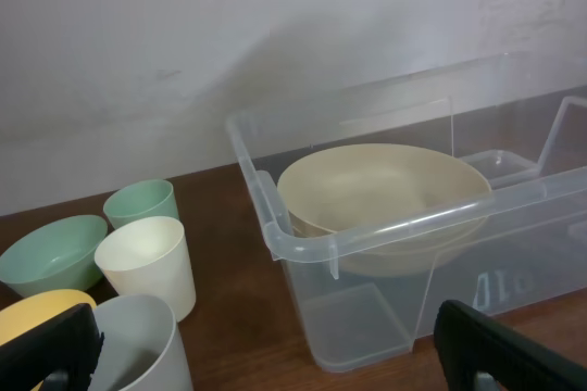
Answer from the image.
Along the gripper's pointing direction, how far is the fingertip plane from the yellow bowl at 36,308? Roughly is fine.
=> 17 centimeters
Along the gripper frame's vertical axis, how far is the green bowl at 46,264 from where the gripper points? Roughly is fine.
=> down 19 centimeters
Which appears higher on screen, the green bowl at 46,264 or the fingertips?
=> the green bowl at 46,264
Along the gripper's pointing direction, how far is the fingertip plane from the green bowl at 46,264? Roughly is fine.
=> 28 centimeters
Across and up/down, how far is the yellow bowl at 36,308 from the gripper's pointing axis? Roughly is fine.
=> left 21 centimeters and down 16 centimeters
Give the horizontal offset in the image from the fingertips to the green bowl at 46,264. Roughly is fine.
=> left 28 centimeters
